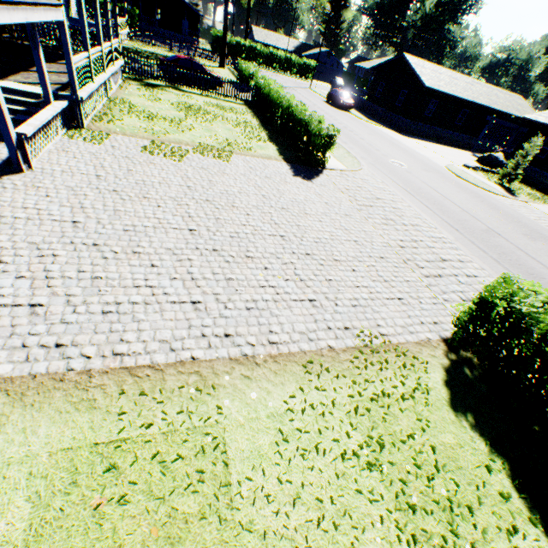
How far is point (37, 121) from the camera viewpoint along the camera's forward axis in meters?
7.49

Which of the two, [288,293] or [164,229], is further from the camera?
[164,229]

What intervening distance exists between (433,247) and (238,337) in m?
8.10

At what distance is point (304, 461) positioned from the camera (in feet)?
12.1

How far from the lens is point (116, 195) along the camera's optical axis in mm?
7410

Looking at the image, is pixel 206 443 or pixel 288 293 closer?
pixel 206 443

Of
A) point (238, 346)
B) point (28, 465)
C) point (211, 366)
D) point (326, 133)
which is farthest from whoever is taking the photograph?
point (326, 133)

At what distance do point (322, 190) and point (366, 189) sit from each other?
258 centimetres

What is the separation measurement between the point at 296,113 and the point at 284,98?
11.9 feet

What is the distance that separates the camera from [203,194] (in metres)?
8.62

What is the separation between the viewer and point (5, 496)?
110 inches

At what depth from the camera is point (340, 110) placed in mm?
32000

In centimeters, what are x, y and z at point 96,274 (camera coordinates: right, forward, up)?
(-338, 522, -1)

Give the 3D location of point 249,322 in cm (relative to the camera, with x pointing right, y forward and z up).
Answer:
(-47, 524, -92)

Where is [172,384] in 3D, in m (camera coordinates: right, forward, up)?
(-1.49, 4.03, -1.62)

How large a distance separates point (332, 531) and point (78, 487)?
2901 millimetres

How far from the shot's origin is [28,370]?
371cm

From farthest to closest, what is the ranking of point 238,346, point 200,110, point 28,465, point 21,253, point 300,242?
point 200,110 → point 300,242 → point 21,253 → point 238,346 → point 28,465

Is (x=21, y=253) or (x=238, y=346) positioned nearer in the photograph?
(x=238, y=346)

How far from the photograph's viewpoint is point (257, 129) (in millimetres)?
16281

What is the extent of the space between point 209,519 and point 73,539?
1306mm

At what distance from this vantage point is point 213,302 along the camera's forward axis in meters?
5.39

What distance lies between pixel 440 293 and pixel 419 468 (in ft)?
16.4
